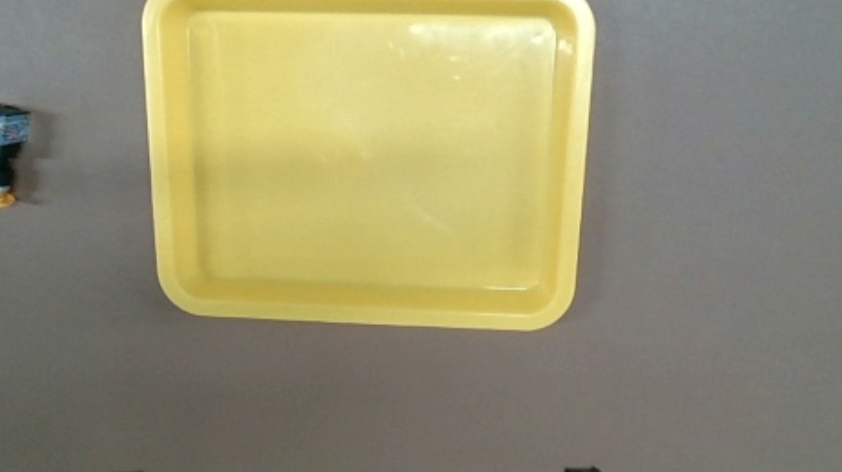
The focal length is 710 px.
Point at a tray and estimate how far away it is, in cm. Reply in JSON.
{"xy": [369, 139], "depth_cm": 55.6}
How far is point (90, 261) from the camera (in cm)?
60.0
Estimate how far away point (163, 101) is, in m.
0.535
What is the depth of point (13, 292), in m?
0.614
